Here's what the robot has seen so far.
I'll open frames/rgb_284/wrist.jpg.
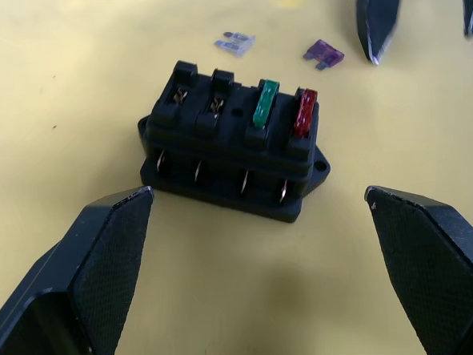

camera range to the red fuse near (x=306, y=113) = 10.6 cm
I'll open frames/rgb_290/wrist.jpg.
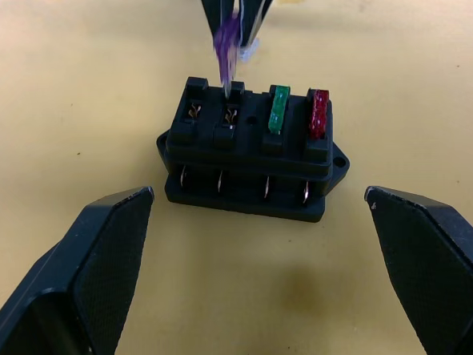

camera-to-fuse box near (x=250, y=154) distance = 10.9 cm
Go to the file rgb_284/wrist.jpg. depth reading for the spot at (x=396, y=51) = 18.3 cm
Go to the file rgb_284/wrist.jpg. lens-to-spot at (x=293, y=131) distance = 10.6 cm
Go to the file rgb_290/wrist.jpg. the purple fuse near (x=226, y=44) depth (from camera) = 9.0 cm
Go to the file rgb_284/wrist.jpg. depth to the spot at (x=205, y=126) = 10.5 cm
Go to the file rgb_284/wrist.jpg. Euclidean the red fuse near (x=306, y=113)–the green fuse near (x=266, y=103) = 1.4 cm
